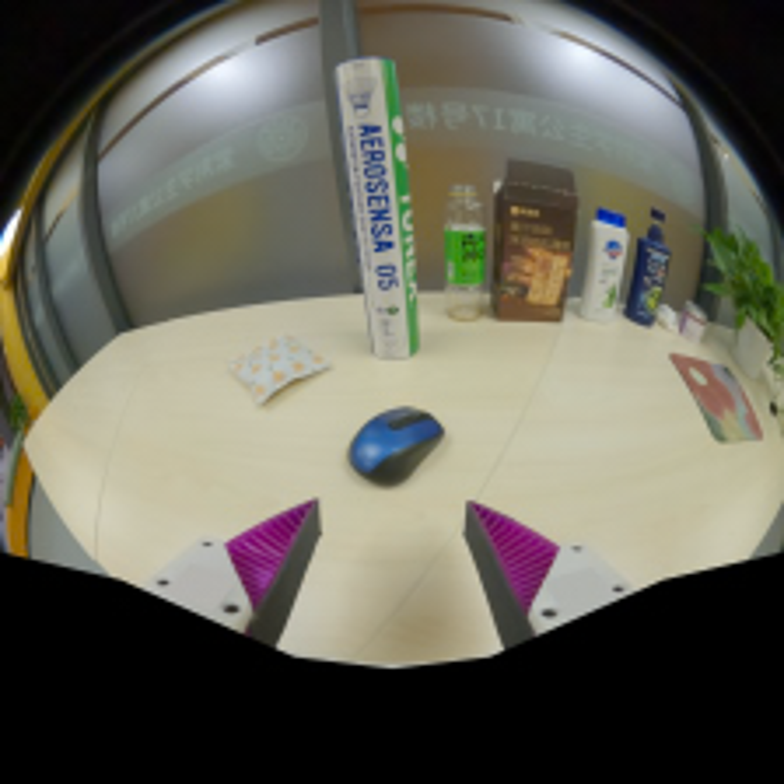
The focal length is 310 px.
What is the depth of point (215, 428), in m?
0.33
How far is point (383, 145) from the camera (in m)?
0.23
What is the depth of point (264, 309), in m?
0.59
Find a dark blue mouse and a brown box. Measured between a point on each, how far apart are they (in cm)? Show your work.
Dark blue mouse: at (397, 442), depth: about 25.2 cm
Brown box: at (533, 243), depth: about 36.4 cm
Offset across the image: about 31.9 cm
Depth offset = 36.4 - 25.2 = 11.2 cm
Straight-line distance = sqrt(offset across the image^2 + depth offset^2) = sqrt(31.9^2 + 11.2^2) = 33.8 cm
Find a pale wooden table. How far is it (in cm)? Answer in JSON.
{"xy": [211, 439], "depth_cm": 31.6}
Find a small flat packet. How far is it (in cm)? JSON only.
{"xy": [281, 365], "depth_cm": 36.9}
